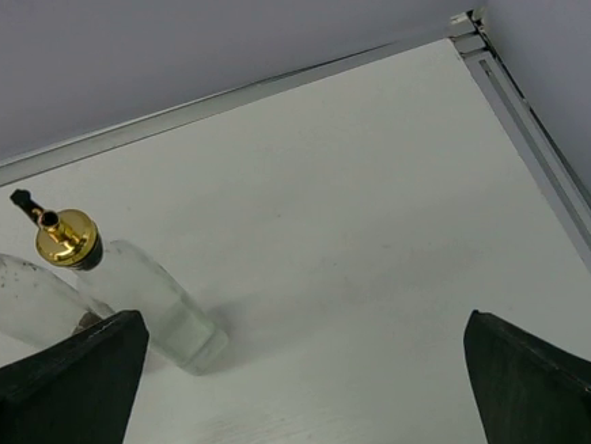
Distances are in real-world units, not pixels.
The segment joining point (171, 87) and point (87, 376) has a length of 58.8 cm.
The estimated depth of point (250, 360) from the camera is 52.7 cm.
Point (171, 87) sits deeper in the scene than point (425, 250), by 10.2 cm.
The 3D distance between point (478, 50) and point (250, 360) comes to 47.9 cm.
